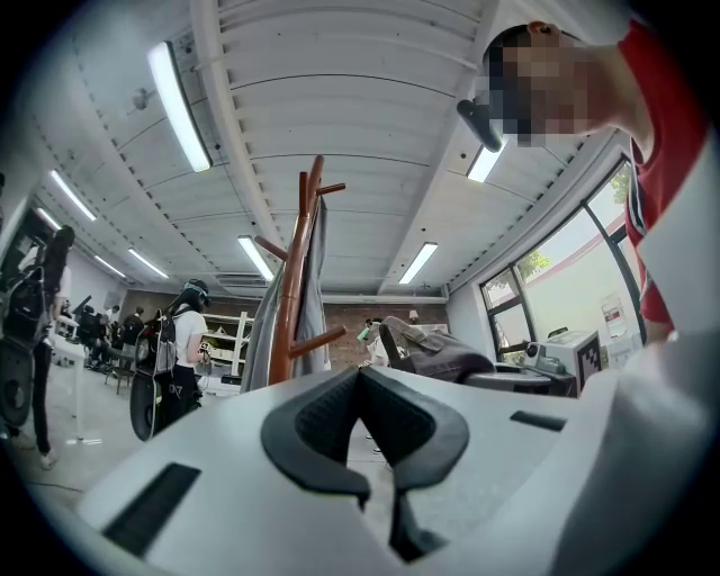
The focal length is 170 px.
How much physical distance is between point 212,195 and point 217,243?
1.122 metres

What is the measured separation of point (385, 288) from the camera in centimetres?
402.5

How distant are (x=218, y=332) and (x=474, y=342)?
5648mm

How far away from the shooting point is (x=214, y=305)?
366.5 cm

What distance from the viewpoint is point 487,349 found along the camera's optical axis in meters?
2.811

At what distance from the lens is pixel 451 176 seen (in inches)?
60.82

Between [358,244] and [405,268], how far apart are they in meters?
1.182

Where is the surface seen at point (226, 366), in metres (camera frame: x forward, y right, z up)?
(2.743, -2.721, -1.634)

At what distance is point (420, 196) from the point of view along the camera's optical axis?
67.59 inches

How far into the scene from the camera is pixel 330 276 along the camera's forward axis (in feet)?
11.580

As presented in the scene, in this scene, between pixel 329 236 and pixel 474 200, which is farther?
pixel 329 236

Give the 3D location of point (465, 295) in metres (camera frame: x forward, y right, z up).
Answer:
(3.551, 2.414, -0.211)

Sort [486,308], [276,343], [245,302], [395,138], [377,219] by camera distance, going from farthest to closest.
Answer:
[245,302] > [486,308] > [377,219] > [395,138] > [276,343]

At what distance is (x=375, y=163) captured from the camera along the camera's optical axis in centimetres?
148.0

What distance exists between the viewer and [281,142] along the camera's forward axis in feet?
3.954

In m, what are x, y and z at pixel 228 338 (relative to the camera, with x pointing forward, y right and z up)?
(3.024, -2.813, -1.114)

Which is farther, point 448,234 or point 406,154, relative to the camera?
point 448,234

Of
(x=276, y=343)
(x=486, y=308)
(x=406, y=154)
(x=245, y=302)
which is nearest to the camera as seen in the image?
(x=276, y=343)

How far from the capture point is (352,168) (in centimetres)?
152.0

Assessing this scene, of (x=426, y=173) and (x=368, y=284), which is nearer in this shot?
(x=426, y=173)

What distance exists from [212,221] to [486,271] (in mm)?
4839

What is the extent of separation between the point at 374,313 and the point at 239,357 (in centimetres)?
309.0

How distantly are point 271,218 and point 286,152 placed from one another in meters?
0.978
